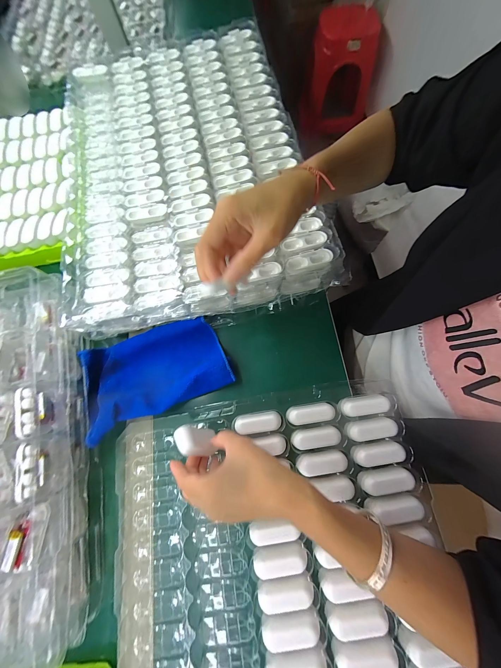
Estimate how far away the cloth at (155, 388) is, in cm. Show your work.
Edges: (85, 441), (234, 373)
Physical size ≈ 24.4 cm
Size in pixels = √((234 − 85)² + (441 − 373)²) = 164 px
Focal length ≈ 230 px
Distance = focal length × physical size / size in pixels = 230 × 24.4 / 164 = 34.2 cm
